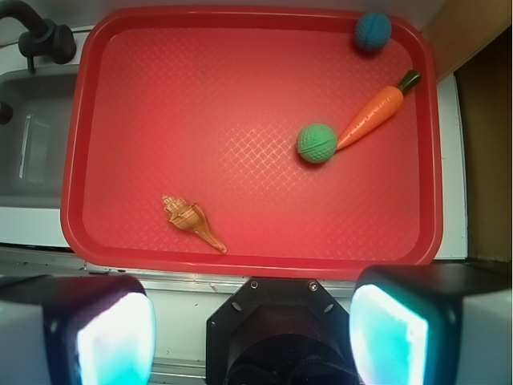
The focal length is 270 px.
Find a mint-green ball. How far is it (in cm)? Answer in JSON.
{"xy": [317, 143], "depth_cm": 27.3}
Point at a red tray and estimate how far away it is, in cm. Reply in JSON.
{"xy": [241, 48], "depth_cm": 31.1}
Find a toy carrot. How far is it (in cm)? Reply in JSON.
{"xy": [370, 120], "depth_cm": 28.3}
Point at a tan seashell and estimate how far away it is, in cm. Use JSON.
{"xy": [193, 224], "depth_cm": 28.1}
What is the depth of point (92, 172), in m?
0.303
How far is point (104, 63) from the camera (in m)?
0.314
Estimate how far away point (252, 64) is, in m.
0.309
